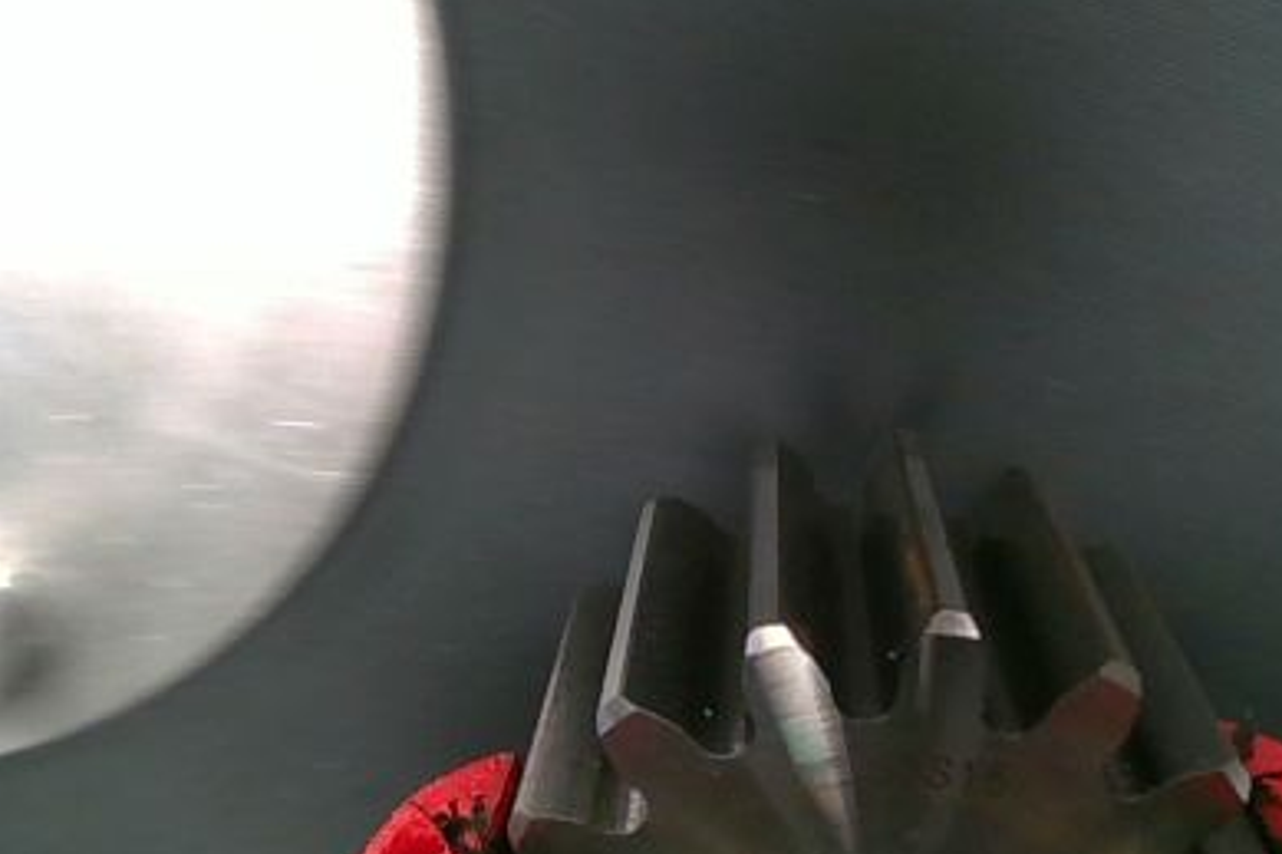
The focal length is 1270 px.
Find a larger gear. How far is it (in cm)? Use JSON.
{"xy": [884, 842], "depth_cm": 7.5}
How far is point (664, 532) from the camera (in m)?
0.100
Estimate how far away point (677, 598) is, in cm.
8.8
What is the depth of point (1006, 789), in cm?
7.4
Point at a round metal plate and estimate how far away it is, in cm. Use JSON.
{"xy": [123, 380], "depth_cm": 11.6}
